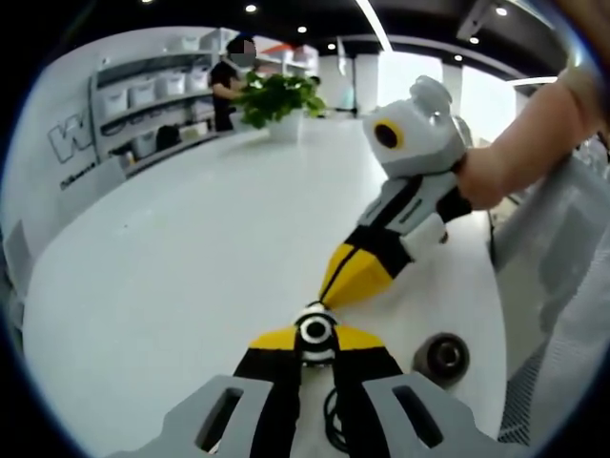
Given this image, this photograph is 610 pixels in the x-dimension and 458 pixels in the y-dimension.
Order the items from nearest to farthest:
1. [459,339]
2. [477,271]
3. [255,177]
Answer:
[459,339] < [477,271] < [255,177]

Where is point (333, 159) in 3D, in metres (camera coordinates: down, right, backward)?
(-0.192, 0.052, -0.488)

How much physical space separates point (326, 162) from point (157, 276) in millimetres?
420

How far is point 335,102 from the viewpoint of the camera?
13.778 feet

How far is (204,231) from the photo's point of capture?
252 mm

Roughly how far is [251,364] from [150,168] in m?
1.054

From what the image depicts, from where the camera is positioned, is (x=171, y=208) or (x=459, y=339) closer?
(x=459, y=339)

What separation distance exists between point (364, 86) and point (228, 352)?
557.4 centimetres

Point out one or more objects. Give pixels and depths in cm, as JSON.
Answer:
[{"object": "wheel", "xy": [315, 329], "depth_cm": 12.2}]

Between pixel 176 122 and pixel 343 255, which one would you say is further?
pixel 176 122

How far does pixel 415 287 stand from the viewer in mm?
167

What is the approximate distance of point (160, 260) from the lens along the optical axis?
0.206 meters

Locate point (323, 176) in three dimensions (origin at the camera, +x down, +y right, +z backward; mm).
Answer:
(-119, 22, -394)

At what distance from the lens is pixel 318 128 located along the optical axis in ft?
3.397

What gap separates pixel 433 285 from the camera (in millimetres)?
166

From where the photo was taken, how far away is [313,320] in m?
0.124

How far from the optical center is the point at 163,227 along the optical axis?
10.52 inches

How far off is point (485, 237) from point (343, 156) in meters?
0.403
